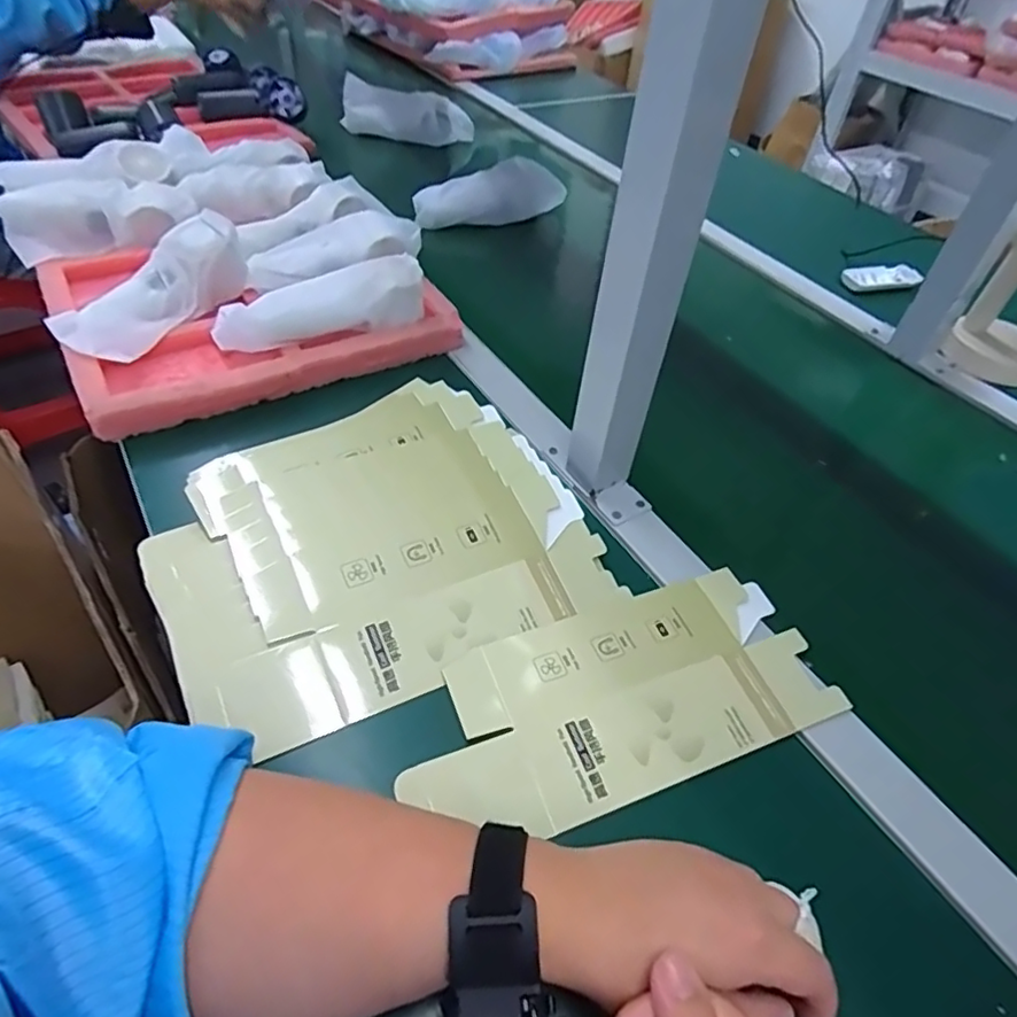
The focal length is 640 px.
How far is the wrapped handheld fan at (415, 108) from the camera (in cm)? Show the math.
Edges: (342, 101), (474, 132)
Real size ≈ 21.8 cm
Size in pixels = √((474 − 342)² + (132 − 101)²) = 136 px
Distance from the camera = focal length × real size / size in pixels = 640 × 21.8 / 136 = 102.6 cm
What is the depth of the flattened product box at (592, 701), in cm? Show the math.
Edges: (396, 797), (791, 629)
Real size ≈ 26.7 cm
Size in pixels = √((791 − 396)² + (797 − 629)²) = 429 px
Distance from the camera = focal length × real size / size in pixels = 640 × 26.7 / 429 = 39.8 cm
